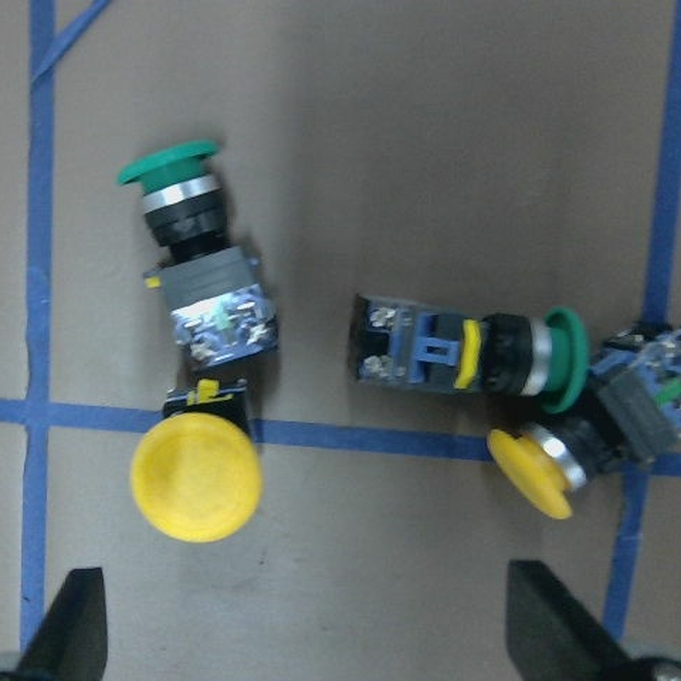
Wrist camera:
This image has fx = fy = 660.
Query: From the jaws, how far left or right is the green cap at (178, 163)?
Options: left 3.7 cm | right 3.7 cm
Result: left 3.7 cm
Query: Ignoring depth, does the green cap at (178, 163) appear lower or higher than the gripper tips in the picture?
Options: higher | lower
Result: higher
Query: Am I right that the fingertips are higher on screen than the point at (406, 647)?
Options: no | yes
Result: yes
